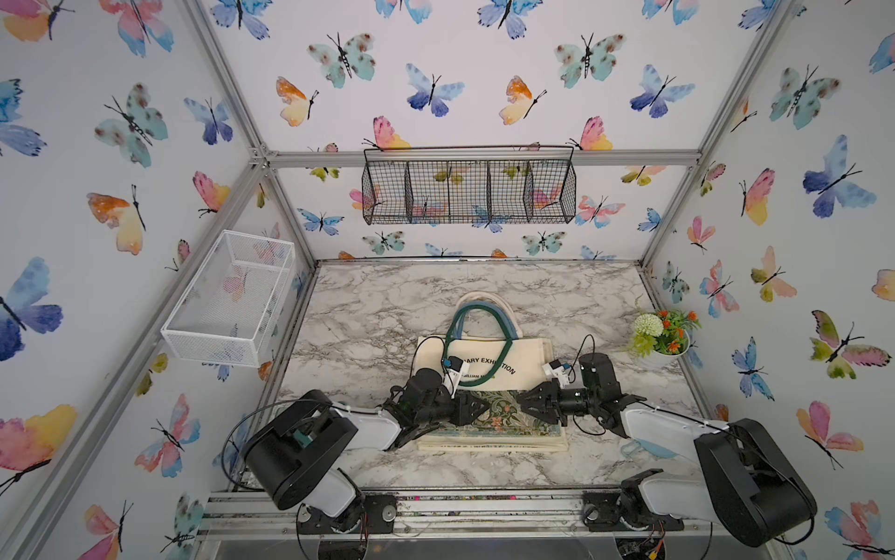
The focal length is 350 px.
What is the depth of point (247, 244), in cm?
77.8
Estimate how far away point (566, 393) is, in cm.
77.4
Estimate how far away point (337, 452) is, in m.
0.472
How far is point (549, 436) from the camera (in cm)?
84.5
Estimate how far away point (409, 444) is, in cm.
85.1
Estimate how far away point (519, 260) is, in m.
1.276
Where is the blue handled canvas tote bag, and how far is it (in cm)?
(461, 322), 103.6 cm
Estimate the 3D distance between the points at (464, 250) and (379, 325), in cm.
41.3
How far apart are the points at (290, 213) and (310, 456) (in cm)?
86.1
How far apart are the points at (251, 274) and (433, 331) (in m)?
0.515
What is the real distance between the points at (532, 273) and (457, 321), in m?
0.356
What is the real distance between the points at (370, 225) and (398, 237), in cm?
24.6
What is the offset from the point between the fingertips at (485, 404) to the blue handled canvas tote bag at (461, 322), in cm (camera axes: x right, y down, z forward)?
-6.0, -18.2, 19.0
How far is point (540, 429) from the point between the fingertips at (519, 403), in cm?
7.2
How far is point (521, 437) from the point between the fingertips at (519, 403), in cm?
8.8
